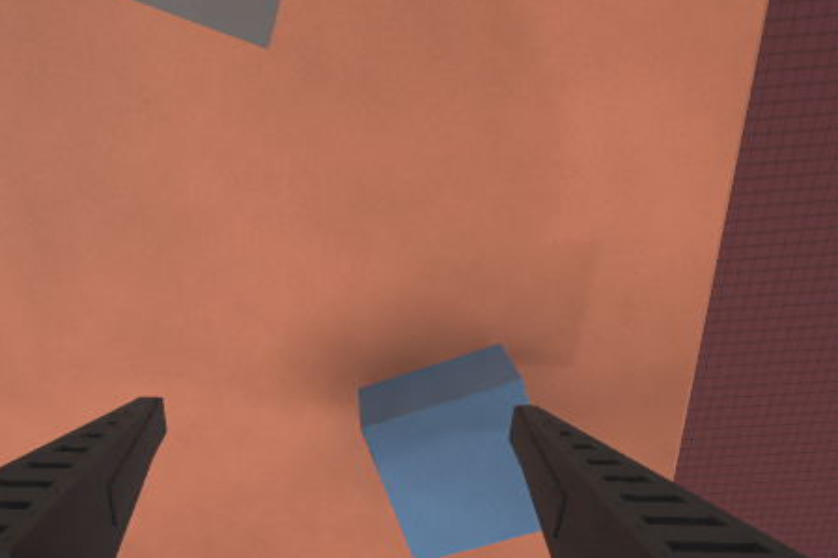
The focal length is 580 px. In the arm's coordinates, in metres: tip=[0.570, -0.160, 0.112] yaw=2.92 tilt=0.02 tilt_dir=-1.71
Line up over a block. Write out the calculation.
Block: pixel (450, 452)
Spot straight below the gripper: (339, 349)
Gap right in the picture ≈ 0.027 m
Gap up in the picture ≈ -0.016 m
Picture right, in the arm's axes = (cos(yaw), sin(yaw)) = (cos(2.92), sin(2.92)) = (-0.976, 0.220)
Picture up, in the arm's axes = (-sin(yaw), cos(yaw)) = (-0.220, -0.976)
Move = gap right × picture right + gap up × picture up = 0.027 × (-0.976, 0.220) + (-0.016) × (-0.220, -0.976) = (-0.023, 0.022) m
New position = tip + move = (0.570, -0.160) + (-0.023, 0.022) = (0.547, -0.138) m
Distance to move = √((-0.023)² + 0.022²) = 0.032 m
Lined up to begin with (within 0.02 m)? 0.032 ≥ 0.02, so no
